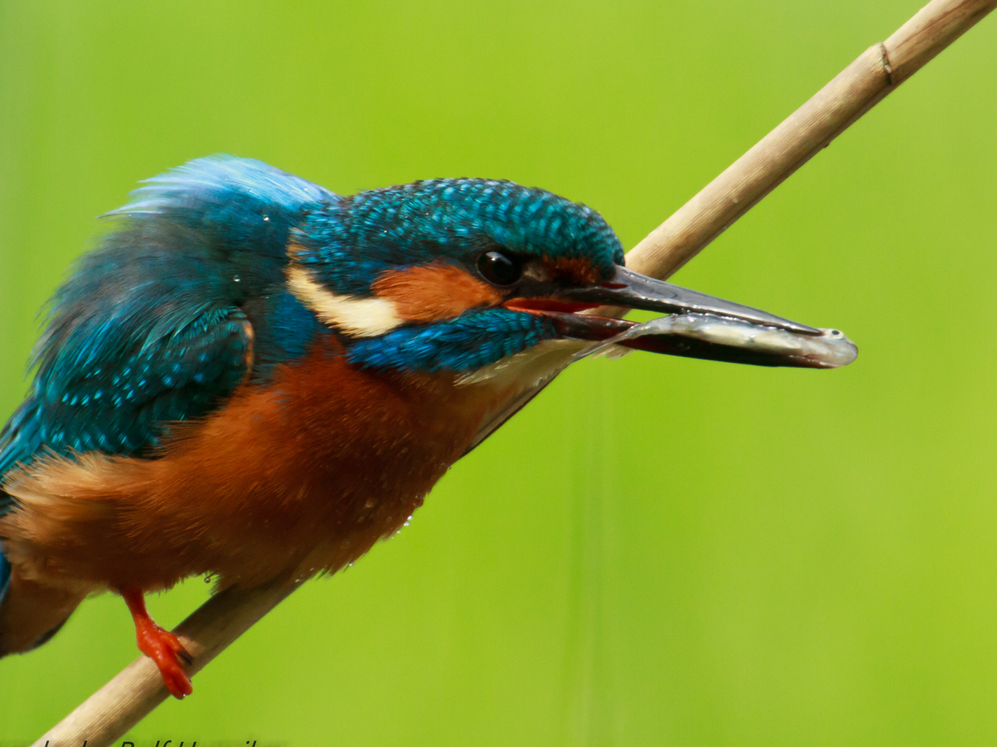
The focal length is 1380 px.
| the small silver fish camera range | 7 inches |
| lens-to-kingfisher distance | 9 inches |
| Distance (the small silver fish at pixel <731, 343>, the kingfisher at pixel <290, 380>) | 3 inches |
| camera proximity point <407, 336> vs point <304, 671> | Point <407, 336> |
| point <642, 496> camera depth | 10 inches |
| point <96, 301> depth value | 10 inches |
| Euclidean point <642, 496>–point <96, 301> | 4 inches |
